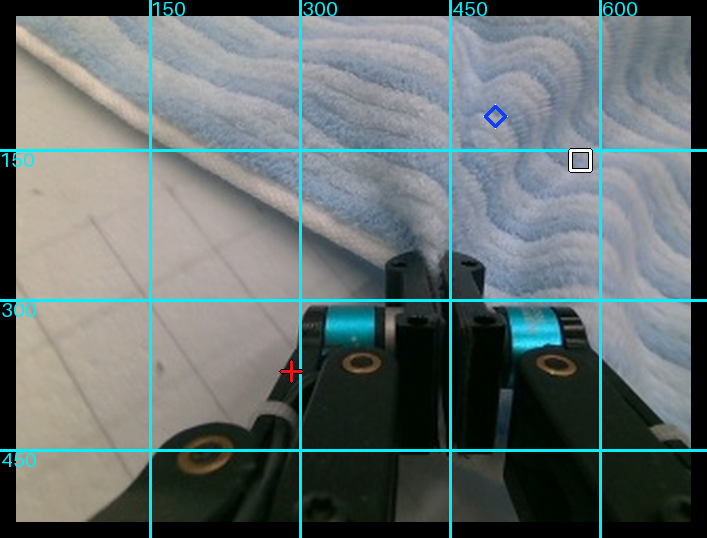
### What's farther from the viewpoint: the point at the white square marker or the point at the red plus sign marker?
point at the white square marker

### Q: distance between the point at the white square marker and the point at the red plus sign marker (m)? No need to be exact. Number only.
0.13

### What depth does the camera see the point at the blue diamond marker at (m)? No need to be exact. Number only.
0.14

